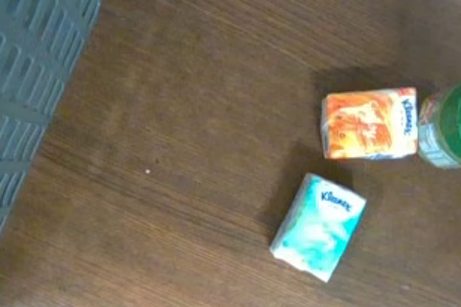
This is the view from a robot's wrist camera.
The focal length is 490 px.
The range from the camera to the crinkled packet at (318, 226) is 39 cm.
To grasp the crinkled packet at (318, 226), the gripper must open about 5 cm.
